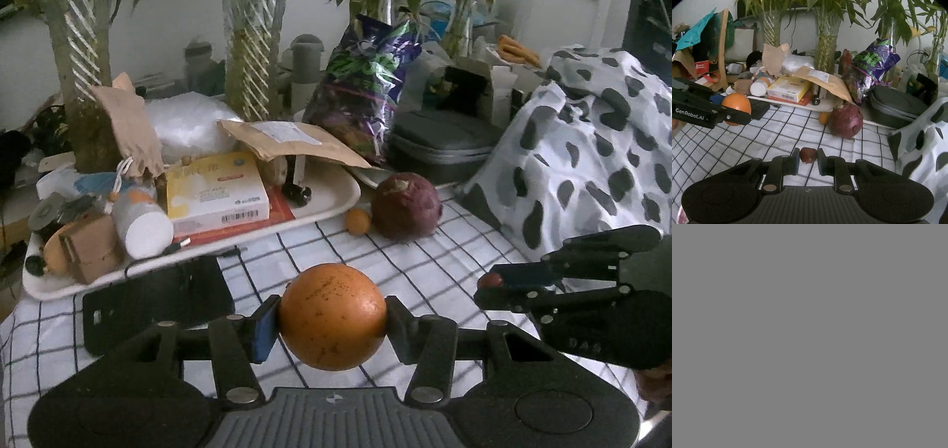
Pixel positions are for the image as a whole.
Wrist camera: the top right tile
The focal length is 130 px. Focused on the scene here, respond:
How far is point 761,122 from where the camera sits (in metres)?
0.315

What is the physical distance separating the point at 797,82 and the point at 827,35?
19.1 centimetres

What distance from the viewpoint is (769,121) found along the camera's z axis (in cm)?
32.1

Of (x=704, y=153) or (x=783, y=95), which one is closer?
(x=704, y=153)

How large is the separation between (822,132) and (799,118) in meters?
0.073

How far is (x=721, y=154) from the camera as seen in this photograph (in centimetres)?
22.9

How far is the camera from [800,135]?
0.942ft

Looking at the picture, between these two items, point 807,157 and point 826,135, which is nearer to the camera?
point 807,157

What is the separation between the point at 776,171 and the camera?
2.85 inches

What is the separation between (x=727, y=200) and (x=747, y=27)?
1114mm

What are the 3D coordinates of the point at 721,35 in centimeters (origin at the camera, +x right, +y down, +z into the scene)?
(-55.7, -54.1, 55.3)

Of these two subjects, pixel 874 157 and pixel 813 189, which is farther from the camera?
pixel 874 157

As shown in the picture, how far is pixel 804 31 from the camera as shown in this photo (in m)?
0.809

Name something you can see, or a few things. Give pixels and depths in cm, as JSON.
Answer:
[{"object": "small orange fruit", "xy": [824, 117], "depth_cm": 31.0}, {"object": "grey case", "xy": [896, 105], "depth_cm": 26.0}, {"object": "small dark red fruit", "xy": [808, 155], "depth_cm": 12.4}, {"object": "big dark purple-red fruit", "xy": [845, 121], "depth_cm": 24.8}]

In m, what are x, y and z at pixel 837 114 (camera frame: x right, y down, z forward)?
(0.060, -0.011, 0.258)

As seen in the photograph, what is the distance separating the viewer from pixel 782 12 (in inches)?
14.41

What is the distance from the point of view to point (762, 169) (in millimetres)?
80

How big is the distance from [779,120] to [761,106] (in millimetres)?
76
